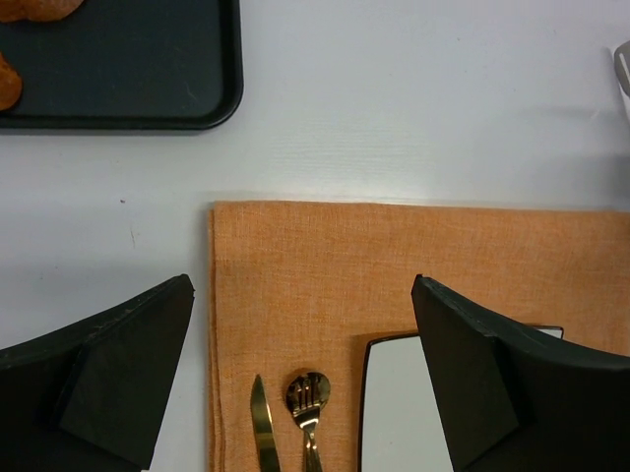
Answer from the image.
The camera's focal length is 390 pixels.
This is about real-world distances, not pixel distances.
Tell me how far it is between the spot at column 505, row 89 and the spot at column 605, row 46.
roughly 14.7 cm
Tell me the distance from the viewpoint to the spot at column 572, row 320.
Estimated at 40.4 cm.
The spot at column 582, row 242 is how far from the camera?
It's roughly 39.8 cm from the lens.
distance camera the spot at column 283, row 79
33.8 cm, roughly.
